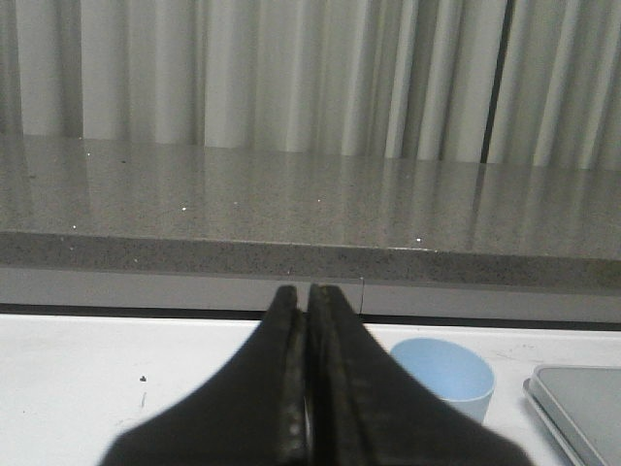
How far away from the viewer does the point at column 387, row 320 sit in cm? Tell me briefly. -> Looks like 57.3 centimetres.
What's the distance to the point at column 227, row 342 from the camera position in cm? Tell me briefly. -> I'd estimate 50.4 centimetres.
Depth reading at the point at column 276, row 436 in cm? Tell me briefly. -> Estimated at 6.0 centimetres.
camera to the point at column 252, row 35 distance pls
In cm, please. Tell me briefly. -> I'd say 107.2 centimetres.
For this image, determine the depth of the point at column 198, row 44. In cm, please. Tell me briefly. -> Maybe 107.0 centimetres.
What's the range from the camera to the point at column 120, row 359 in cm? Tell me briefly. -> Maybe 46.2 centimetres.
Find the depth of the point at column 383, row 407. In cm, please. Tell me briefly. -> It's roughly 6.9 centimetres from the lens.
